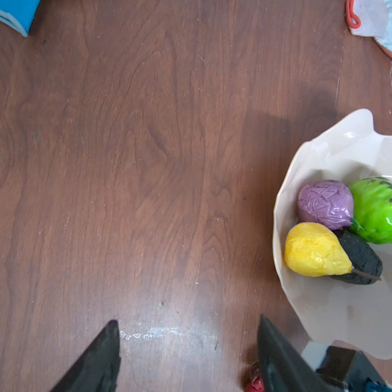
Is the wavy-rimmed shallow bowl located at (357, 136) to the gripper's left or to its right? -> right
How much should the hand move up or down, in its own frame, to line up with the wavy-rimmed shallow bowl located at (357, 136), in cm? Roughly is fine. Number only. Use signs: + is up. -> 3
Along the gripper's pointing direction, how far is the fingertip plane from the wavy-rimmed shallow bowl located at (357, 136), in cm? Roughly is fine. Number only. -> 21
